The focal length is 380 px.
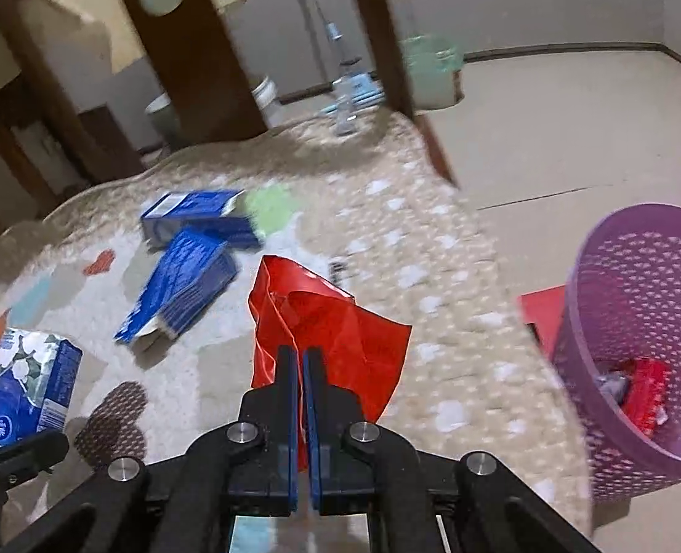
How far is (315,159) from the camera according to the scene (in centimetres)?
36.1

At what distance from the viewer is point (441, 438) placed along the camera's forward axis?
16.1cm

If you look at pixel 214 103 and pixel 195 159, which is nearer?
pixel 214 103

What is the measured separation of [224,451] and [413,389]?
130 mm

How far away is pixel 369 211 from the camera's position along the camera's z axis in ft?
0.93

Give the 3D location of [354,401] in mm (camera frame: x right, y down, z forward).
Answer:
(4, 32, 94)

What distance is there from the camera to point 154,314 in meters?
0.25

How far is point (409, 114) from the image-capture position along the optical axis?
13.59 inches

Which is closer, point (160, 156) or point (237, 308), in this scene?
point (237, 308)

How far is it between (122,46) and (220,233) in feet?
1.24

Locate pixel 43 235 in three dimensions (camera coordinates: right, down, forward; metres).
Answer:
(-0.408, -0.052, 0.403)

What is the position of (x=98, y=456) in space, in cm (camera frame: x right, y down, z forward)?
(-15.5, 12.3, 19.1)

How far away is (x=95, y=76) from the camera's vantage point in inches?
13.74

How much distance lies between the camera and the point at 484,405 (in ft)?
0.54

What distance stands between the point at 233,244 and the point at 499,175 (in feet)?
2.78

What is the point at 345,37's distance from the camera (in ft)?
4.33

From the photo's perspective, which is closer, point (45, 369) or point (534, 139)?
point (45, 369)

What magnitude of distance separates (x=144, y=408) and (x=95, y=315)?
13.1 centimetres

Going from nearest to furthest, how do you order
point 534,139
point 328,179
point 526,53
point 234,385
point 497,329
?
point 497,329 < point 234,385 < point 328,179 < point 534,139 < point 526,53

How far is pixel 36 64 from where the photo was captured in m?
0.26

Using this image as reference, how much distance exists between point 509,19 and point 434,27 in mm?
367

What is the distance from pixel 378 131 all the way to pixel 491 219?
57.2 centimetres

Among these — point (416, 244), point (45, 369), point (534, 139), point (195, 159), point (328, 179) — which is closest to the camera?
point (45, 369)
